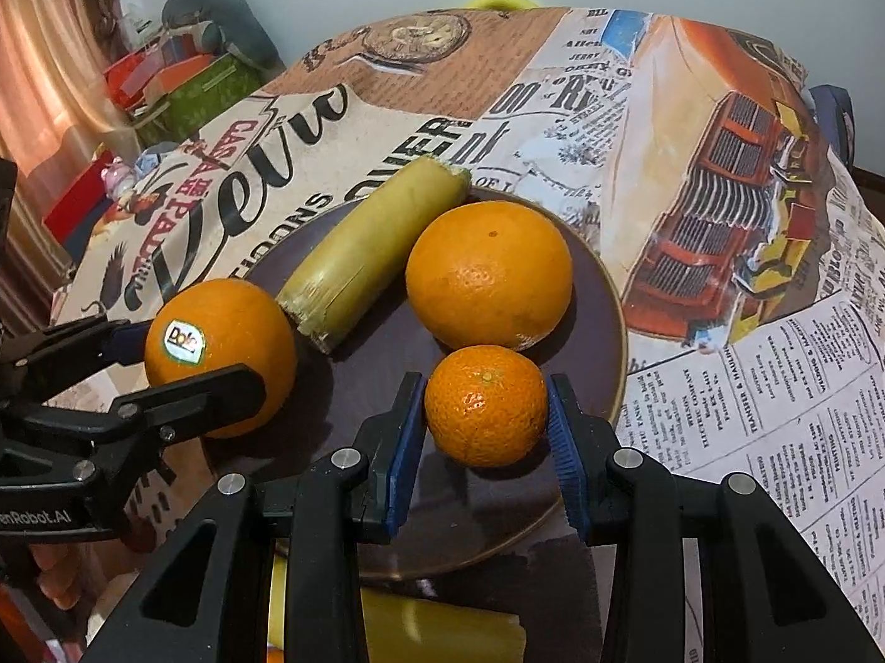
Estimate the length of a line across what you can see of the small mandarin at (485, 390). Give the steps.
Physical size: about 3.8 cm
Edges: (484, 344), (487, 468)
Size in pixels = sqrt((487 - 484)^2 + (468 - 344)^2) = 124 px
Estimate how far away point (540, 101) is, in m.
0.287
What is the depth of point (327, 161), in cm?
29.1
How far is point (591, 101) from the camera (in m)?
0.271
